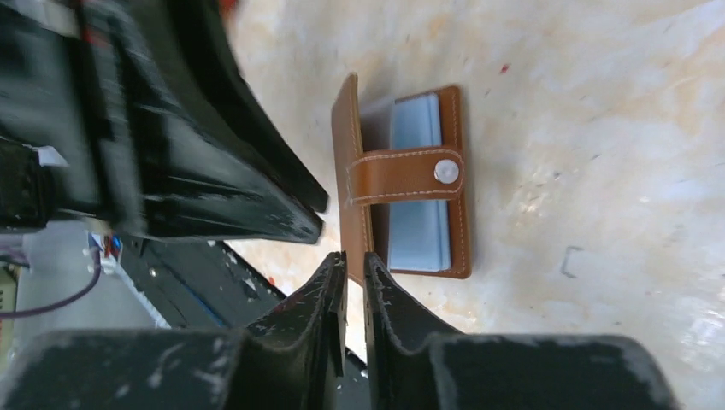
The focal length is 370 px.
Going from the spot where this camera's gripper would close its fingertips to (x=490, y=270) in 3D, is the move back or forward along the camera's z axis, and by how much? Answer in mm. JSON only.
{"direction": "forward", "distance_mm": 47}

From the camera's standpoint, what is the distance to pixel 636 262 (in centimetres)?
15.9

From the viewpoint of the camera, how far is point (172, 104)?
133mm

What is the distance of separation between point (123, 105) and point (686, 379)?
0.245 meters

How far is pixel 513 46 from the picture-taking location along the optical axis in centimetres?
18.5

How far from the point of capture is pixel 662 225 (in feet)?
0.505

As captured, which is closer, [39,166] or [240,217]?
[240,217]

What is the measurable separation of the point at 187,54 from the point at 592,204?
0.636ft

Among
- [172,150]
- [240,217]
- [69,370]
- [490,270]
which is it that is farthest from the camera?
[490,270]

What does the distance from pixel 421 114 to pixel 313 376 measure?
16.3cm

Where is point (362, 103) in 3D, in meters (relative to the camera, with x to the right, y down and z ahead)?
(0.000, -0.067, 0.238)

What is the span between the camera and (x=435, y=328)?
0.075 meters

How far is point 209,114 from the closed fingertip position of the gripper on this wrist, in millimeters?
82

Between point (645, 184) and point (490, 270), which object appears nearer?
point (645, 184)

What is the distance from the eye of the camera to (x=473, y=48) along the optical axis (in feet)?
0.644

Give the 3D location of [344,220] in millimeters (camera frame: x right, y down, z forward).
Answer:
(-10, 7, 204)

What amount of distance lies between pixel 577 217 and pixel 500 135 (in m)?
0.054

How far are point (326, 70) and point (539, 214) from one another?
0.543 feet

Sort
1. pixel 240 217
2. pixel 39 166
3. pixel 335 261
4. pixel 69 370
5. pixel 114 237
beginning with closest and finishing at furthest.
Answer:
pixel 69 370 < pixel 335 261 < pixel 240 217 < pixel 39 166 < pixel 114 237

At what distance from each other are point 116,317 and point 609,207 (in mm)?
515

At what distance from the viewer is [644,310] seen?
0.520 feet

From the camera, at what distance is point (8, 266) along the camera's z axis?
0.688m

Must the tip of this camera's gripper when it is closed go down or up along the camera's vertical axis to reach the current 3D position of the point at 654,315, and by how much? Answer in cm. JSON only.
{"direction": "down", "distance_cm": 2.6}

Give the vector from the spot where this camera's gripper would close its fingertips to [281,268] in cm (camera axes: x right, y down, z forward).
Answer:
(-5.9, 2.7, 13.7)

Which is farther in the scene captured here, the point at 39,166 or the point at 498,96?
the point at 39,166

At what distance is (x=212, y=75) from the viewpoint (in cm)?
16.6

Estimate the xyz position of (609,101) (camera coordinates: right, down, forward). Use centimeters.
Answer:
(11.0, -4.7, 16.3)
